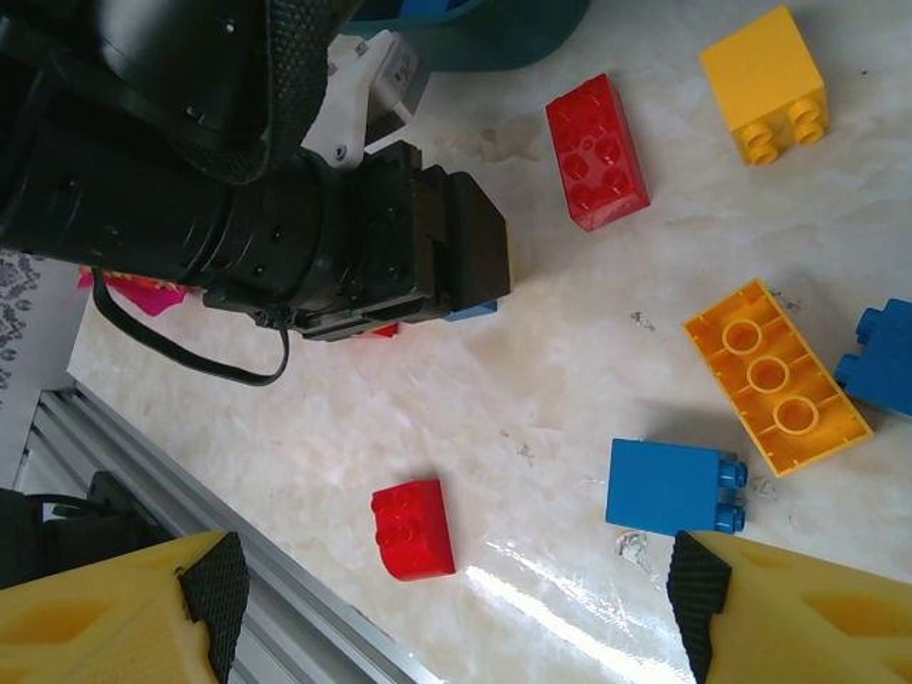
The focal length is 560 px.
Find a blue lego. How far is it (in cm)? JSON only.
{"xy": [666, 488], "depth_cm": 19.8}
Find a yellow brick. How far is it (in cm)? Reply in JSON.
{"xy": [761, 70], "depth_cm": 20.2}
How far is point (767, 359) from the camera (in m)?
0.194
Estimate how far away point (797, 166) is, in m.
0.219
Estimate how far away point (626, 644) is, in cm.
22.6
